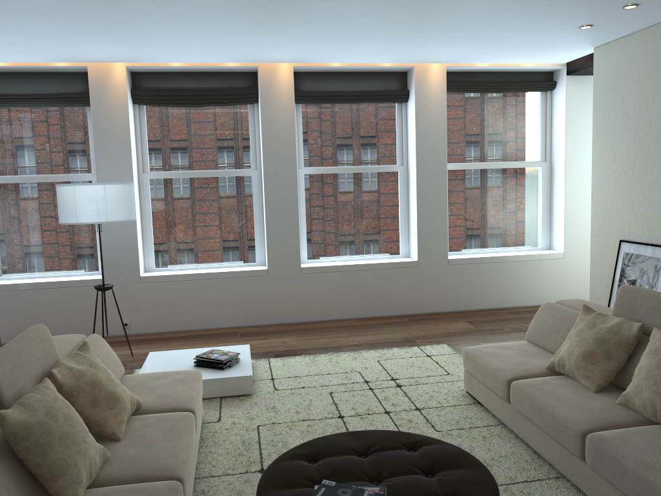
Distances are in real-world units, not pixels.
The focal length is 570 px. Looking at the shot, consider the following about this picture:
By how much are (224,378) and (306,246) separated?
9.68 feet

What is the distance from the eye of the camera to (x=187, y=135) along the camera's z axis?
680 cm

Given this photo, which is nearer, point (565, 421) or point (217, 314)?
point (565, 421)

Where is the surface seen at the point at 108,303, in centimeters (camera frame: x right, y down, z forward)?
(-251, 63, 649)

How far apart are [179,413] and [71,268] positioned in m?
4.15

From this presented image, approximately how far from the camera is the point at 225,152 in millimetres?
6897

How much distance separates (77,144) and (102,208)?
1829 millimetres

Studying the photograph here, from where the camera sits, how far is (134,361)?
5.54 metres

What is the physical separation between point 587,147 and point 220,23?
16.2ft

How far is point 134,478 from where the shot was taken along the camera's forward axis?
2.53m

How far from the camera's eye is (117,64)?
625cm

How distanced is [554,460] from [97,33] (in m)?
4.77

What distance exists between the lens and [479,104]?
736 cm

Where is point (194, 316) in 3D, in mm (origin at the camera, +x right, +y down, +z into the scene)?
(-1583, 793, 6667)

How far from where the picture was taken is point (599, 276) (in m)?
6.22

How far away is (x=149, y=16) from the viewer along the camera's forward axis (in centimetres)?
449

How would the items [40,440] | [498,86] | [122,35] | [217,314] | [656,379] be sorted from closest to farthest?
[40,440]
[656,379]
[122,35]
[217,314]
[498,86]

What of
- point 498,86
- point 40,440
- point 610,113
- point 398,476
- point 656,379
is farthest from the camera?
point 498,86

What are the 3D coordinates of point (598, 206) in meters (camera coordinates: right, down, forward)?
(2.89, -0.45, 6.17)

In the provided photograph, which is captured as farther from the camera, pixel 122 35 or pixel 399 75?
pixel 399 75

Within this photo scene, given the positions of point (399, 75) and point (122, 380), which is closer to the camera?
point (122, 380)

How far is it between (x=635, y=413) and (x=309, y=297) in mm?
4286

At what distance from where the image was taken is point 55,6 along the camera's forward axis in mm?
4163
